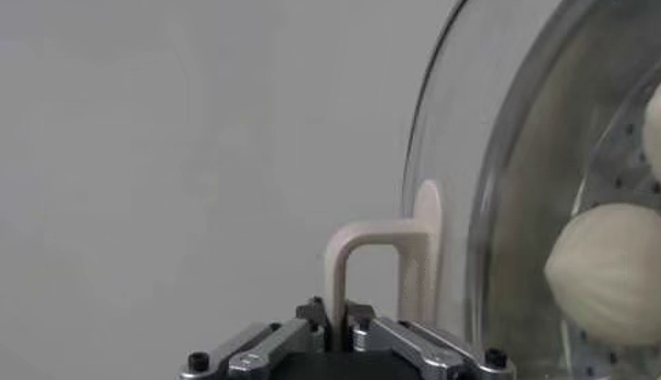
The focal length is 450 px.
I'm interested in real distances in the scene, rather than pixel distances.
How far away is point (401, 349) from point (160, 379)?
1.482ft

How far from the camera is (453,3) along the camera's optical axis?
1.703ft

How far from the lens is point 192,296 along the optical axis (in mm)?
521

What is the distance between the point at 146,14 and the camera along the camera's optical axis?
0.504 m

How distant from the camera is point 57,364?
519mm

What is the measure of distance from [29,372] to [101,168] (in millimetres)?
267

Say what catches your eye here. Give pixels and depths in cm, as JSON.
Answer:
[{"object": "steamed baozi", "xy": [619, 275], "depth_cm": 23.7}]

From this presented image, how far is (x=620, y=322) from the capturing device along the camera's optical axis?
0.237m

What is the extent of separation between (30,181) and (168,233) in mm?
173

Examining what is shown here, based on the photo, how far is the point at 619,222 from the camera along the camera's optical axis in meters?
0.247

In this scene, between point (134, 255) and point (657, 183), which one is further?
point (134, 255)

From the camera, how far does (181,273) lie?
1.704 feet

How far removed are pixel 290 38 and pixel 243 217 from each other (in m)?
0.212

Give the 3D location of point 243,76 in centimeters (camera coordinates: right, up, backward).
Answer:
(-10.0, 12.9, -51.2)

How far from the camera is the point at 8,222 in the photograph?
0.509 metres

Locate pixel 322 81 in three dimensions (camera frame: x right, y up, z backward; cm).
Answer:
(-1.0, 12.5, -51.8)
